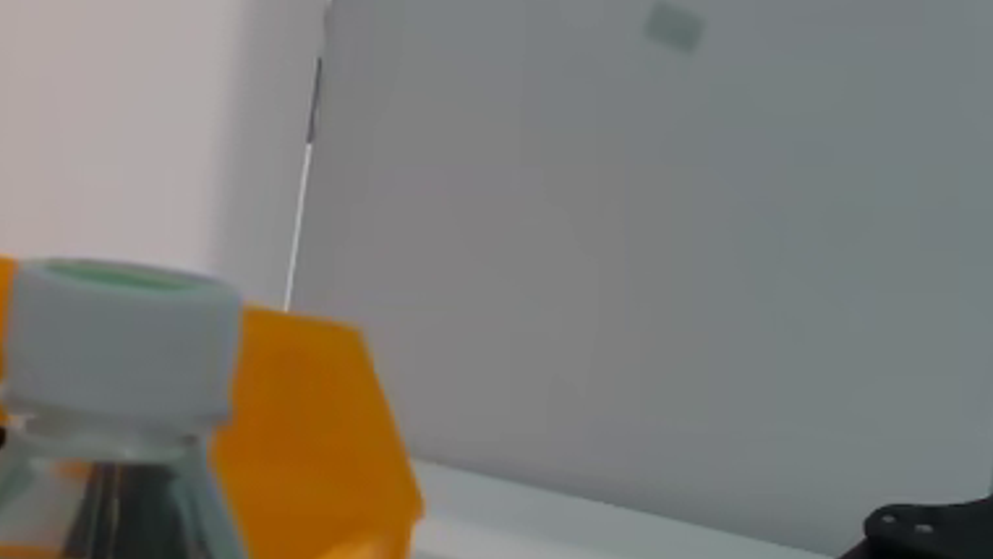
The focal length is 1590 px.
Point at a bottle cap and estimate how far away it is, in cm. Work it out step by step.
Position in the image: (108, 340)
Edge pixels: (7, 330), (235, 352)
Size in the image = sqrt((235 - 7)^2 + (352 - 330)^2) = 229 px
Actual size: about 2.9 cm
Distance = focal length * actual size / size in the image = 1590 * 2.9 / 229 = 20.1 cm
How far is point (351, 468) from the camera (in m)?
0.571
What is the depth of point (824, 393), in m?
0.864
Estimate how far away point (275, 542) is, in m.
0.557
